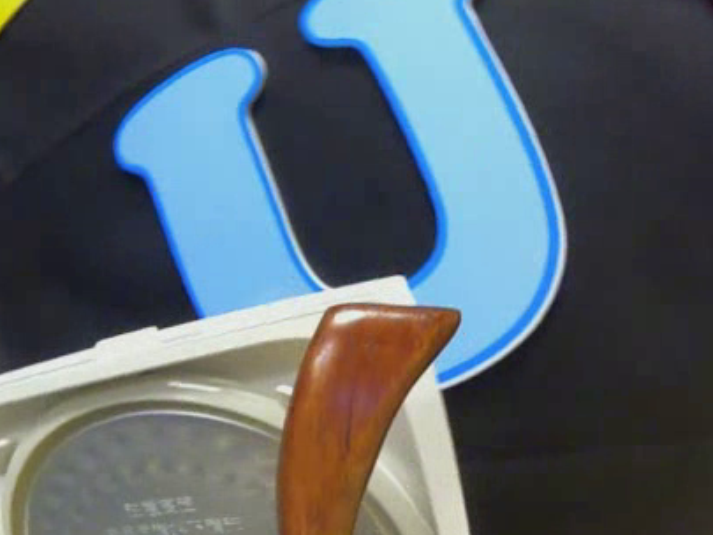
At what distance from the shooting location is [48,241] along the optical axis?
0.458 m

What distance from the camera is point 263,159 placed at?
1.177 ft

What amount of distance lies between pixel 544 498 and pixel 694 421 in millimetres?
117

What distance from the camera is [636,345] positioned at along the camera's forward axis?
0.301 metres

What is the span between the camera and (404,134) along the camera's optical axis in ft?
1.090

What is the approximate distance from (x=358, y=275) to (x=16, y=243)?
357 mm

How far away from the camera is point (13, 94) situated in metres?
0.478

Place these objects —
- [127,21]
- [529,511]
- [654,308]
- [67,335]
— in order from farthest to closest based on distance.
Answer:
[67,335], [127,21], [529,511], [654,308]

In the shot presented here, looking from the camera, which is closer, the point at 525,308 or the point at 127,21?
the point at 525,308

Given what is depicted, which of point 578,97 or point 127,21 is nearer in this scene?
point 578,97

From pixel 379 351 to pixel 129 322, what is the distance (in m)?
0.372

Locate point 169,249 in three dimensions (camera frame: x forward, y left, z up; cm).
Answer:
(39.7, 13.5, 1.8)

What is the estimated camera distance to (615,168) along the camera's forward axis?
29.4 centimetres

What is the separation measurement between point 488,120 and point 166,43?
24.8 cm

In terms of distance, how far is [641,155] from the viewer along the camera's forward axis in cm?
28.8

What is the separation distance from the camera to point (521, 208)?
1.018 ft

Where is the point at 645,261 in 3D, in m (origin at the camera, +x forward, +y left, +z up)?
(0.294, -0.164, 0.010)

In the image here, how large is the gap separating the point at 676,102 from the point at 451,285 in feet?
0.606

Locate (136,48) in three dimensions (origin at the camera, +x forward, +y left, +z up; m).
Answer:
(0.399, 0.167, 0.206)

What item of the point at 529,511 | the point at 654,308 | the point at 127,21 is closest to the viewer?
the point at 654,308

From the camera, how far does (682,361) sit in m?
0.292

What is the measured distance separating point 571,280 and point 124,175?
0.332 meters

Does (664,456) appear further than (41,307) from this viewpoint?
No
